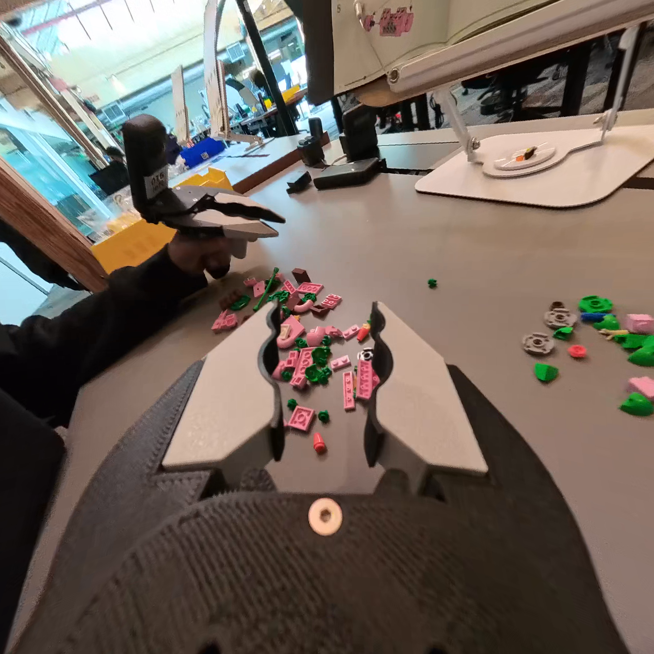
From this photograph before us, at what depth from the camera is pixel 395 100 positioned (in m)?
0.298

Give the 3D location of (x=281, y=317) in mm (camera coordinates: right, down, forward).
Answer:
(-49, -10, 296)

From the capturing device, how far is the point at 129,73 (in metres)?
4.686

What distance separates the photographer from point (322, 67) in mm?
332

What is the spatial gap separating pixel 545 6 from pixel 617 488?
1.021ft

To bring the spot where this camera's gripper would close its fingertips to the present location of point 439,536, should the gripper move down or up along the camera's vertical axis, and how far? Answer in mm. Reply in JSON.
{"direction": "down", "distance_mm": 51}

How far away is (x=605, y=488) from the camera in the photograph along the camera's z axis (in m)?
0.123

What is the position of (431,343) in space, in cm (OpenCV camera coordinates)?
(8.0, 1.3, 21.1)

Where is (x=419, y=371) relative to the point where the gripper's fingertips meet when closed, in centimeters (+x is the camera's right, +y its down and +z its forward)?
(2.9, 2.9, -6.5)

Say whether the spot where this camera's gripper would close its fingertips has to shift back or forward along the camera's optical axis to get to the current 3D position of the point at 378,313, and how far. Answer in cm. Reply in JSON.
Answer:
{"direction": "back", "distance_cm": 3.2}

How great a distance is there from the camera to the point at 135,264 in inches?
20.97

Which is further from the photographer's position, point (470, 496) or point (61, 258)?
point (61, 258)

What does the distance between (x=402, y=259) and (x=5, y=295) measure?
4.878 m

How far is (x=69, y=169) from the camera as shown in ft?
15.000

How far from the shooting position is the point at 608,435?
13.6cm

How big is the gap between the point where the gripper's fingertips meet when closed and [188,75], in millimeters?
6681

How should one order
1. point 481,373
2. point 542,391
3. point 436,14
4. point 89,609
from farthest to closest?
1. point 436,14
2. point 481,373
3. point 542,391
4. point 89,609

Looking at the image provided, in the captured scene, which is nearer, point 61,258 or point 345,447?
point 345,447

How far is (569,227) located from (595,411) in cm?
17.9

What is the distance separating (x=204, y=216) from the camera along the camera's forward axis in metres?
0.335

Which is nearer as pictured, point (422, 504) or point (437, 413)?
point (422, 504)

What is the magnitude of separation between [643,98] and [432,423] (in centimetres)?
300.2

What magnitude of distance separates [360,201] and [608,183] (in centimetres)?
29.5

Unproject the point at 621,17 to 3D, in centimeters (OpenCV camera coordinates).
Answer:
(19.3, -20.3, 18.0)

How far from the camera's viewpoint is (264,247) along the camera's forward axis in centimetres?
46.9

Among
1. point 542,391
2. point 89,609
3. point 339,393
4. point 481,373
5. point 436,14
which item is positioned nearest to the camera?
point 89,609

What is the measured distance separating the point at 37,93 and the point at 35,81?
14.1 centimetres
